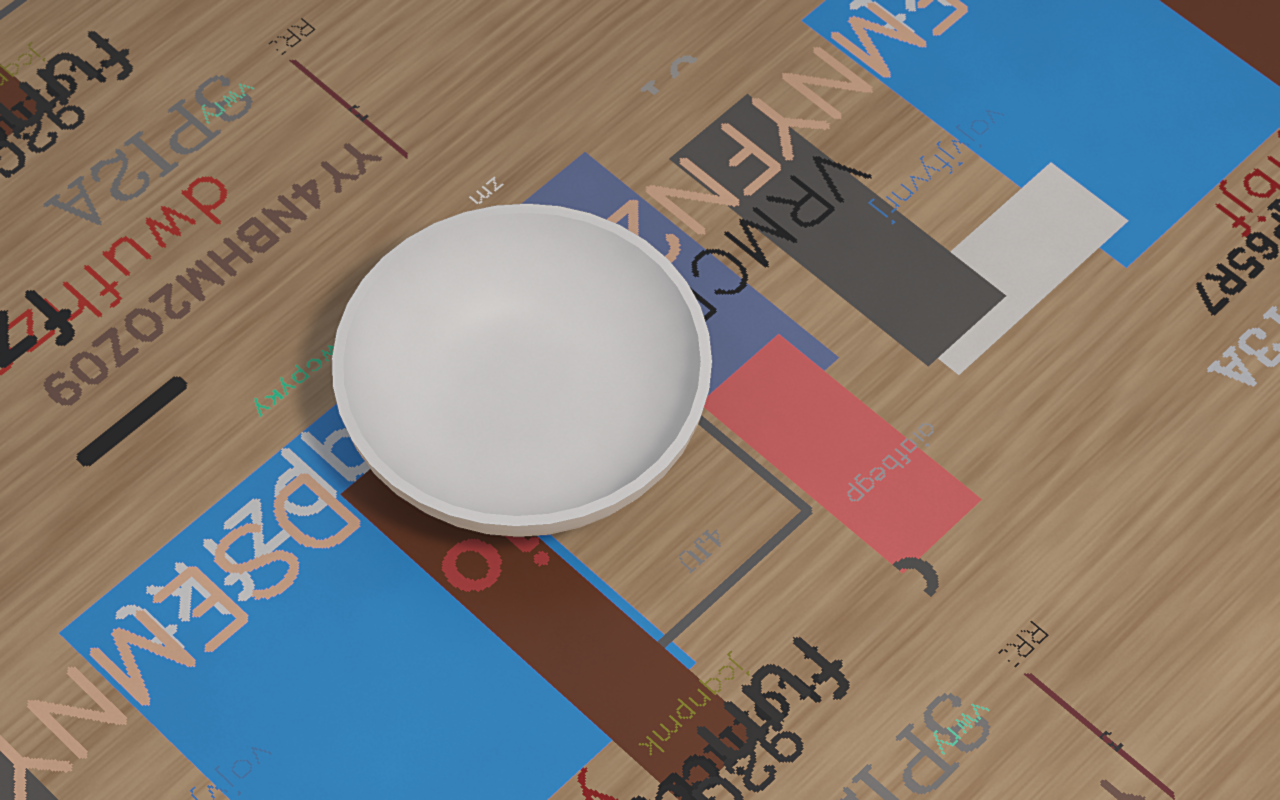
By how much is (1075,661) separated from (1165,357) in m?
0.101

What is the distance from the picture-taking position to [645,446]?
864 millimetres

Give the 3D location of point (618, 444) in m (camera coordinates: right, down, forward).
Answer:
(-0.006, 0.012, 0.870)

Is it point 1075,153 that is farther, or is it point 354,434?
point 1075,153

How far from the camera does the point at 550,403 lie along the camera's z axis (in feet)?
2.880

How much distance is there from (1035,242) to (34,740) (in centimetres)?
31.5

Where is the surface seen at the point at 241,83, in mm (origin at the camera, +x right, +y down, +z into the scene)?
(-119, -94, 940)

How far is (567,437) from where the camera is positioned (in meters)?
0.872

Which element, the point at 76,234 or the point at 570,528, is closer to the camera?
the point at 570,528

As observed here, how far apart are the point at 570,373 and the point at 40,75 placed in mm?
192

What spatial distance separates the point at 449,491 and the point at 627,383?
60 millimetres

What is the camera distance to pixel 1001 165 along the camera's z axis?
0.925 meters

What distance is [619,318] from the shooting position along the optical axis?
2.904 feet

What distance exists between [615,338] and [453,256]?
5.1 cm

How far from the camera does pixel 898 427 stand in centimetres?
87.8

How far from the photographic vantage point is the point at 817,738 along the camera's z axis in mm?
829

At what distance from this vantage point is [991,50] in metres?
0.947

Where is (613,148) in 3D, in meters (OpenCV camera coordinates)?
(-0.008, -0.074, 0.928)

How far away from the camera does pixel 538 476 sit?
0.866 m

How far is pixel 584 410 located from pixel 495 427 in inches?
0.99
